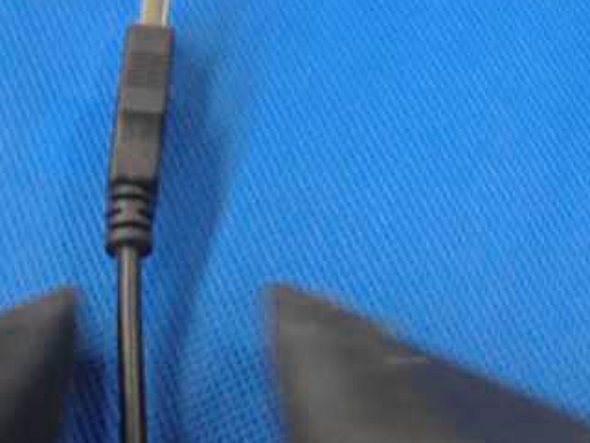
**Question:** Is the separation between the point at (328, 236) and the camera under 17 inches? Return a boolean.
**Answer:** True

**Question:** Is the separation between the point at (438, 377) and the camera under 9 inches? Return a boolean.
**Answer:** True

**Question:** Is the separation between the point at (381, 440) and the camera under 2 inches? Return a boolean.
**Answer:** False

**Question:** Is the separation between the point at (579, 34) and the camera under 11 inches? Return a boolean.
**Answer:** True

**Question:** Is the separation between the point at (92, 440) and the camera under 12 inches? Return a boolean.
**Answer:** True

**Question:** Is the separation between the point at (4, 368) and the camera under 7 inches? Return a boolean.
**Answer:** True

